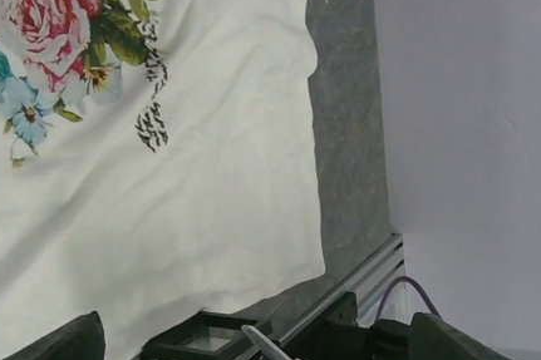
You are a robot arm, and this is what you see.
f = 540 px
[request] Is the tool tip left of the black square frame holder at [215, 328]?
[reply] no
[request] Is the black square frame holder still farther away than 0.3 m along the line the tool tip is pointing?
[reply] no
